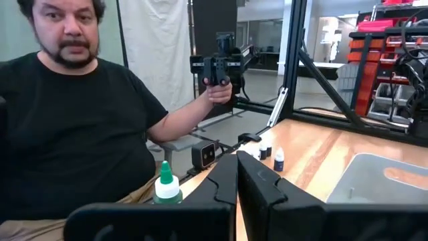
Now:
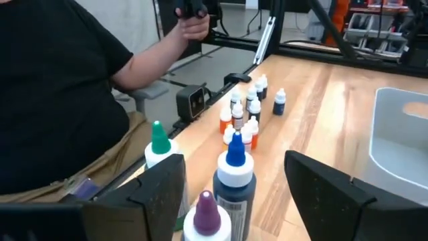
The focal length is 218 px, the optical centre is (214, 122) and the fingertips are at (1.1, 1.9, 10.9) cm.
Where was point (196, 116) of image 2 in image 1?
[206, 166]
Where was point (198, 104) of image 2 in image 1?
[209, 156]
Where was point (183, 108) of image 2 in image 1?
[196, 158]
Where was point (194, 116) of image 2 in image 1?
[204, 165]
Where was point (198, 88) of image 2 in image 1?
[210, 143]
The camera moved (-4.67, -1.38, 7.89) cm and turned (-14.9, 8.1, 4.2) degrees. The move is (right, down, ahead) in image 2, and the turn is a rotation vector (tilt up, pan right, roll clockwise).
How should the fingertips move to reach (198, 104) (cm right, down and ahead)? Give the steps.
In image 1: (209, 156)
Lens distortion: small
Corrected for the turn = (209, 156) rotated by (14.9, -8.1, -4.2) degrees = (178, 100)
Shift in x = 178 - 198 = -20 px
Pixels from centre = 178 - 214 = -36 px
Depth = (focal length * move right - pixels from centre * move ahead) / shift = (218 * (-4.67) - (-36) * 7.89) / (-20) = (-1018.06 - (-284.04)) / (-20) = -734.02 / (-20) = 36.7 cm
Right of the camera = (x - centre x) * depth / focal length = (198 - 214) * 36.7 / 218 = -2.7 cm
Down from the camera = (y - centre y) * depth / focal length = (104 - 122) * 36.7 / 218 = -3.0 cm
Offset = (right, down, depth) - fingertips = (-2.7, -3.0, 36.7) - (1.1, 1.9, 10.9) = (-3.8, -4.9, 25.8) cm
Would closing now pinch that exact spot? no
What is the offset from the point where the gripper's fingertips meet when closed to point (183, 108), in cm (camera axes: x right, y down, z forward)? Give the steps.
In image 1: (196, 158)
Lens distortion: small
Corrected for the turn = (196, 158) rotated by (14.9, -8.1, -4.2) degrees = (165, 103)
Shift in x = 165 - 183 = -18 px
Pixels from centre = 165 - 214 = -49 px
Depth = (focal length * move right - pixels from centre * move ahead) / shift = (218 * (-4.67) - (-49) * 7.89) / (-18) = (-1018.06 - (-386.61)) / (-18) = -631.45 / (-18) = 35.1 cm
Right of the camera = (x - centre x) * depth / focal length = (183 - 214) * 35.1 / 218 = -5.0 cm
Down from the camera = (y - centre y) * depth / focal length = (108 - 122) * 35.1 / 218 = -2.3 cm
Offset = (right, down, depth) - fingertips = (-5.0, -2.3, 35.1) - (1.1, 1.9, 10.9) = (-6.1, -4.2, 24.2) cm
Would closing now pinch that exact spot? no
